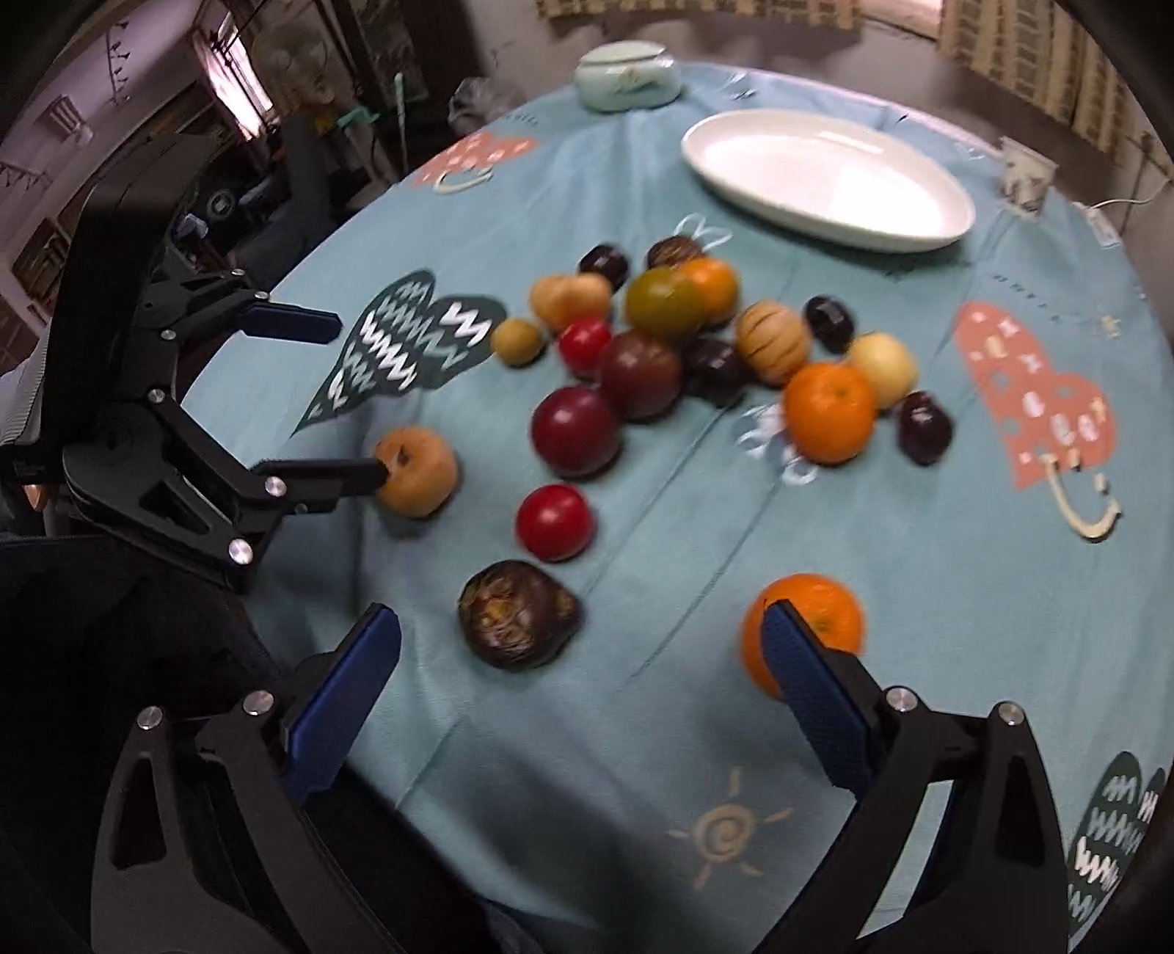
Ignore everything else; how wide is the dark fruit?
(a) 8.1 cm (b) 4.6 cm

(b) 4.6 cm

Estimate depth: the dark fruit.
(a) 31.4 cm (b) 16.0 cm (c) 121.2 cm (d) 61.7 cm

(b) 16.0 cm

